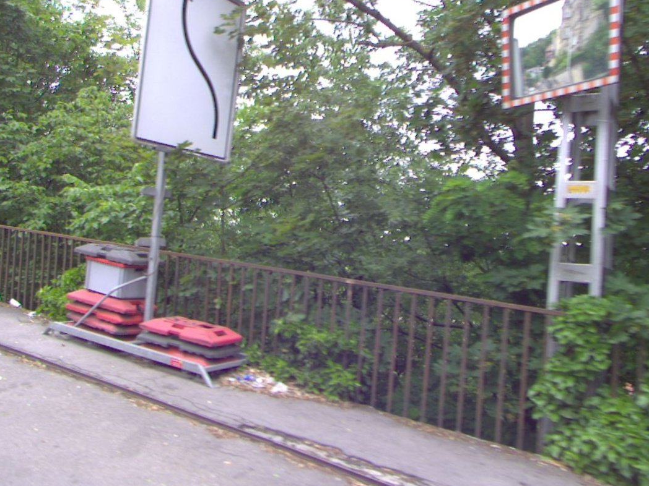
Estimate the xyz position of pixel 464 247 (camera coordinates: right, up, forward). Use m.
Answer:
(1.27, -0.04, 5.60)

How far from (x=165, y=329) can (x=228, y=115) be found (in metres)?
2.23

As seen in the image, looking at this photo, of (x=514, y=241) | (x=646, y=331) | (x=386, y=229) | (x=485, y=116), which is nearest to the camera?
(x=646, y=331)

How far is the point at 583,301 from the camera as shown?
4093mm

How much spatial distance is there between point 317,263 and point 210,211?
221 cm

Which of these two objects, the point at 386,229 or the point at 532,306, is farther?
the point at 386,229

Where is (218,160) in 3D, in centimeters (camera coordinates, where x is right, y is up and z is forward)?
(-109, 82, 624)

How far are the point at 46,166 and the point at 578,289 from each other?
7.01m

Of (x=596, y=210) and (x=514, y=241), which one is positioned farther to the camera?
(x=514, y=241)

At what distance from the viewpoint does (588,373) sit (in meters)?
4.00

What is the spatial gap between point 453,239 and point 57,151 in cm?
603

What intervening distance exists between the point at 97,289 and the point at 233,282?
1.38m

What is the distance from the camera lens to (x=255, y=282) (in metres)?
5.60

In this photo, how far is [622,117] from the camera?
15.4 ft

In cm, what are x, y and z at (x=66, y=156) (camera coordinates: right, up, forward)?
(-403, 130, 943)

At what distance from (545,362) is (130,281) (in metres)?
3.73

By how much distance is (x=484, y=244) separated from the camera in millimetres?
5410

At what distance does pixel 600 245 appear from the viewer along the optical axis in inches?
167

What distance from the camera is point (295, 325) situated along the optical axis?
17.0 ft

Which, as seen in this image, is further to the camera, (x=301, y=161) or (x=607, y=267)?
(x=301, y=161)

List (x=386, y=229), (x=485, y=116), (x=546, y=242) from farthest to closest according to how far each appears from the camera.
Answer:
(x=386, y=229)
(x=485, y=116)
(x=546, y=242)

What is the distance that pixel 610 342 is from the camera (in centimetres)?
401

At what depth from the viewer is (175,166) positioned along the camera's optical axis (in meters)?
7.50
